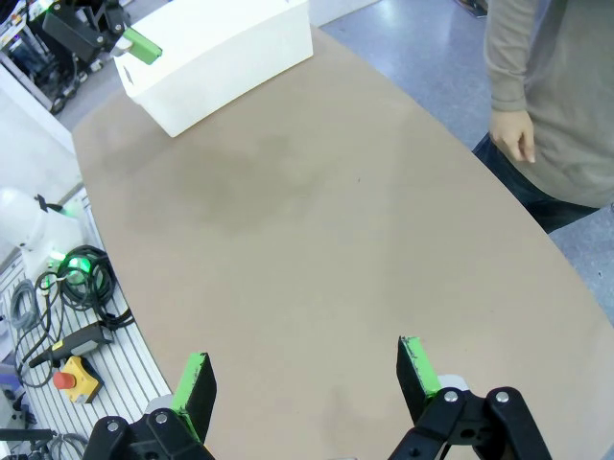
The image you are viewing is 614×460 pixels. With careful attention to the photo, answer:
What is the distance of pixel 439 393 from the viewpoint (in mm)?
95

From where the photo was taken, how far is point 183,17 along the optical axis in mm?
596

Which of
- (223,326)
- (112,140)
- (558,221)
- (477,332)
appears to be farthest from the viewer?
(558,221)

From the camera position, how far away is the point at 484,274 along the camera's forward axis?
450 mm

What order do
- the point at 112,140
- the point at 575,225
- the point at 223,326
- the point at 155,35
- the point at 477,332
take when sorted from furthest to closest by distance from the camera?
the point at 575,225 > the point at 112,140 > the point at 155,35 > the point at 223,326 > the point at 477,332

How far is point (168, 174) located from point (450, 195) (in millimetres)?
483

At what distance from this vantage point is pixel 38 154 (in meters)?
1.472

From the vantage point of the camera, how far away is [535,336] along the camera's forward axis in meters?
0.408

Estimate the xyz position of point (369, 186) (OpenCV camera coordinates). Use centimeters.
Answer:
(9.8, -8.4, 52.2)

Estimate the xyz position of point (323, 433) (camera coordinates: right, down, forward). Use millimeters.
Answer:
(24, 257, 418)

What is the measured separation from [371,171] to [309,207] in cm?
11.3

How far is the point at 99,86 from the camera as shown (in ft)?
8.266

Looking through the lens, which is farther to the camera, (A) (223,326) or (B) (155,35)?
(B) (155,35)

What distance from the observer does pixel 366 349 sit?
44.6 centimetres

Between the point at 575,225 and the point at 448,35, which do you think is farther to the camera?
the point at 448,35

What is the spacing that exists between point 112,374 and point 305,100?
0.689 m

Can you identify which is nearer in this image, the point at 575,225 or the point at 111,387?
the point at 111,387

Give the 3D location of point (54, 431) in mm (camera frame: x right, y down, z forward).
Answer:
(-527, 399, 511)

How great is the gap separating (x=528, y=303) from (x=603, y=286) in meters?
1.264

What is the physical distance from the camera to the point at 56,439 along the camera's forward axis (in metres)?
0.599

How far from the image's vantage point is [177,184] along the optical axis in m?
0.583

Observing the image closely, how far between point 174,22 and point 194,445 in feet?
2.528

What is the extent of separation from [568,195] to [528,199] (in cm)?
13.5
